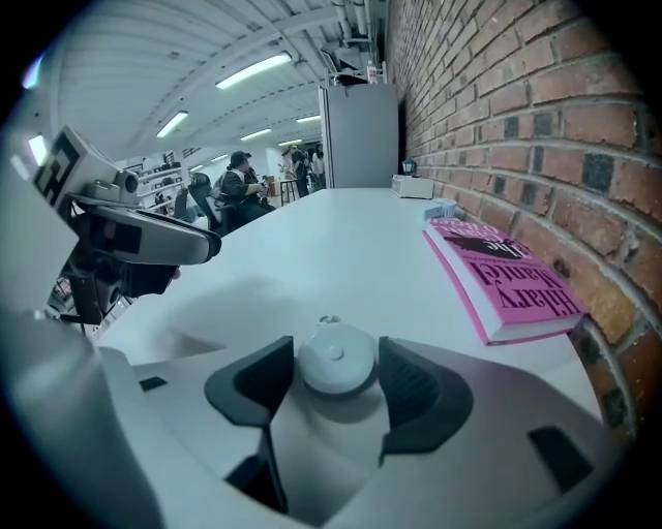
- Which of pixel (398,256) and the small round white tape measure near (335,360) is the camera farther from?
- Pixel (398,256).
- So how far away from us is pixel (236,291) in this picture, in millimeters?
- 169 mm.
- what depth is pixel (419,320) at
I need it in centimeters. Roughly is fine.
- 12 cm.
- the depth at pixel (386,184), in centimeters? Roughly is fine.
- 105 cm.
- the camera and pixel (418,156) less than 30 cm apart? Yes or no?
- No.
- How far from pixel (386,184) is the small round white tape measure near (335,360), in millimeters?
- 1210 mm.
